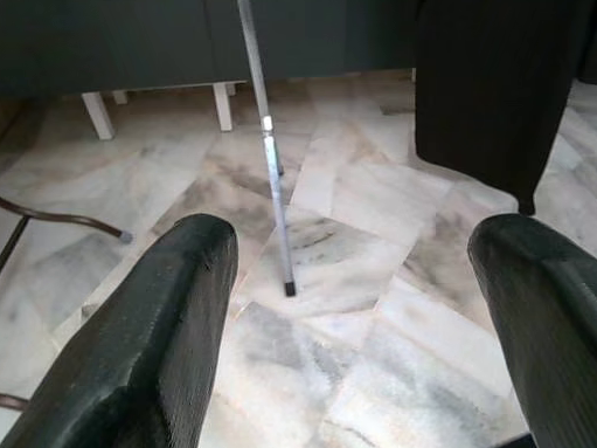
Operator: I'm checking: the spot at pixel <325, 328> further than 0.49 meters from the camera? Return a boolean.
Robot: true
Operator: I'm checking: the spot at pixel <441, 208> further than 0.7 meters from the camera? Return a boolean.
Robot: true
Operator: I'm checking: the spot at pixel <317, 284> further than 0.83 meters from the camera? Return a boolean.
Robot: true
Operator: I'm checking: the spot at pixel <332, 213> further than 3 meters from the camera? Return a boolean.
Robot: false
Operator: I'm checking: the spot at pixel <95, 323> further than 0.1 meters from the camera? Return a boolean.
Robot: false
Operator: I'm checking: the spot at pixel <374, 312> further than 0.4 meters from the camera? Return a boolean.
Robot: true
